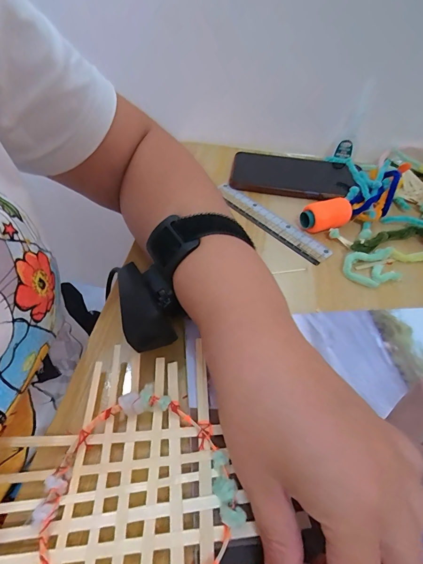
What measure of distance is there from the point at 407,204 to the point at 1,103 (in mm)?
400

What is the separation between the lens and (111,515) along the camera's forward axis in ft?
0.571

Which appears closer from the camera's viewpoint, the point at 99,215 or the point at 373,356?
the point at 373,356

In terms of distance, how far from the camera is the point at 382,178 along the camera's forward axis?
15.07 inches

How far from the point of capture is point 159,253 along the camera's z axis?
0.699ft

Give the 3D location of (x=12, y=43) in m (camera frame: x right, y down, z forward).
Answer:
(-0.113, -0.135, 0.181)

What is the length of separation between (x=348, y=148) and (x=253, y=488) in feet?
1.343

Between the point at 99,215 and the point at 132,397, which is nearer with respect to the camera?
the point at 132,397

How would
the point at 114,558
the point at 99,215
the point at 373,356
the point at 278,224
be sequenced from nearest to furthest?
the point at 114,558
the point at 373,356
the point at 278,224
the point at 99,215

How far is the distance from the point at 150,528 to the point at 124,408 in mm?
65

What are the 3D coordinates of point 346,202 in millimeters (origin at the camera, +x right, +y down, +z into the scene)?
(142, -83, 335)

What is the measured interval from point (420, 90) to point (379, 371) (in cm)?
23.8

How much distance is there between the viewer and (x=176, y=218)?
8.45 inches

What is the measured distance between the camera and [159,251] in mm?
213

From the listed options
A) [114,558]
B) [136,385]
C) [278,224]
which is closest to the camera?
[114,558]

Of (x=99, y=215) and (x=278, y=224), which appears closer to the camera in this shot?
(x=278, y=224)

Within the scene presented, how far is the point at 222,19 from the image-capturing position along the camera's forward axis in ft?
1.217

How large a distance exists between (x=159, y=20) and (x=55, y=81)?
0.337 meters

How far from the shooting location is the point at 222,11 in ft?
1.194

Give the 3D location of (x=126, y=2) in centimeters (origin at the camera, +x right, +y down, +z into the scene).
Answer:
(-12.1, -39.6, 45.1)

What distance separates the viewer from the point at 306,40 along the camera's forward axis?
0.291m

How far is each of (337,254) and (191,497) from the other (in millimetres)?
250

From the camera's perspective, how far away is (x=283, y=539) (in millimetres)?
150
